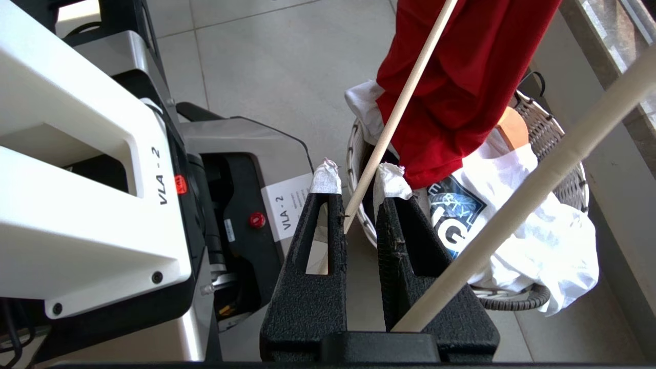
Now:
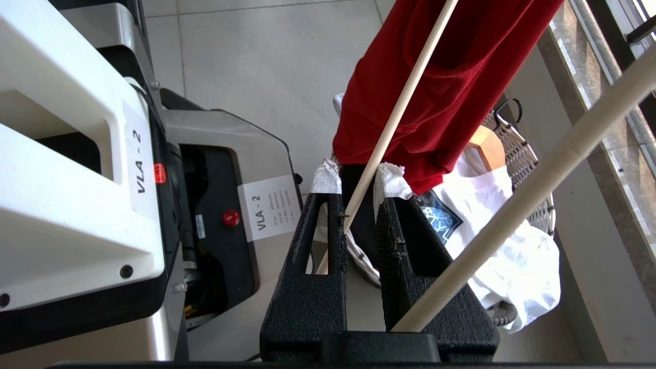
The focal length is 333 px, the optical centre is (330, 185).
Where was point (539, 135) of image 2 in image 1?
[570, 106]
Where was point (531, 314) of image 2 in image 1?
[569, 295]
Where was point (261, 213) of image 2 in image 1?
[285, 213]
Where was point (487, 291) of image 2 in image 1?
[517, 274]
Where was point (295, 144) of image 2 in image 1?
[316, 142]
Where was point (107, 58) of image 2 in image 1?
[122, 84]
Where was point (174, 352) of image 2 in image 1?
[205, 352]
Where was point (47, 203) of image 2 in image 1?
[75, 222]
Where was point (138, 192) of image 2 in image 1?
[161, 204]
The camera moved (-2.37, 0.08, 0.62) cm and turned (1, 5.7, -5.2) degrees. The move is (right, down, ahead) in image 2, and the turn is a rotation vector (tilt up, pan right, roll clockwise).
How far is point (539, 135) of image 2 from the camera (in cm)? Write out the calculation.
Match in image 1: (570, 106)
Lens distortion: small
Without the rotation = (570, 106) rotated by (-1, -5.7, 5.2) degrees = (528, 136)
Disparity in x = 528 - 539 = -11 px
Pixels from centre = 528 - 330 = 198 px
Depth = (focal length · move right - pixels from centre · move ahead) / disparity = (333 · (-2.37) - 198 · 0.62) / (-11) = (-789.21 - 122.76) / (-11) = -911.97 / (-11) = 82.9 cm
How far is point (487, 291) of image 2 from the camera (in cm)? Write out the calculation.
Match in image 1: (517, 274)
Lens distortion: small
Without the rotation = (517, 274) rotated by (-1, -5.7, 5.2) degrees = (468, 290)
Disparity in x = 468 - 487 = -19 px
Pixels from centre = 468 - 330 = 138 px
Depth = (focal length · move right - pixels from centre · move ahead) / disparity = (333 · (-2.37) - 138 · 0.62) / (-19) = (-789.21 - 85.56) / (-19) = -874.77 / (-19) = 46.0 cm
